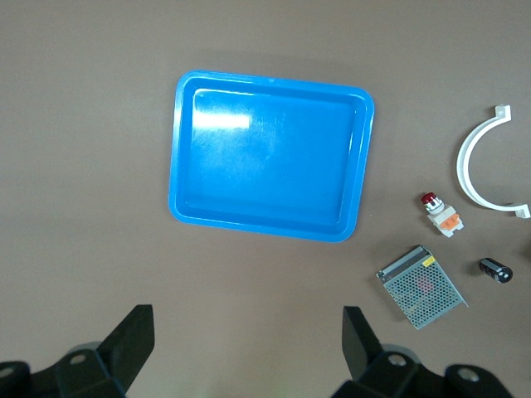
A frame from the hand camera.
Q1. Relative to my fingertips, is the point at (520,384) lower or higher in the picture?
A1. lower

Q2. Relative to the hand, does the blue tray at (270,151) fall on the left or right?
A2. right

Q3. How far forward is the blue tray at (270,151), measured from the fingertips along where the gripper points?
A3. 42.3 centimeters

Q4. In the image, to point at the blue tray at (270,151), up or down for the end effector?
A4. up

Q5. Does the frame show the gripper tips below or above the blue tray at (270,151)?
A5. below

